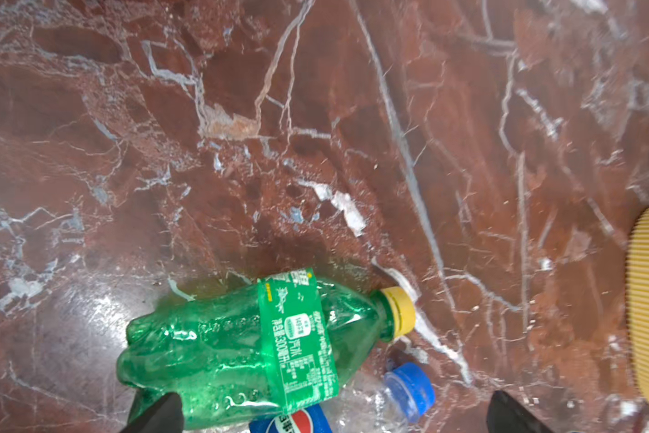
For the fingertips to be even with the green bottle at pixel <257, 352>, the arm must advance 2.3 in.
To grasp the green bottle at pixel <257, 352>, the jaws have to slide left.
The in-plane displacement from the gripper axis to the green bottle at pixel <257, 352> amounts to 1.5 in left and 1.4 in down.
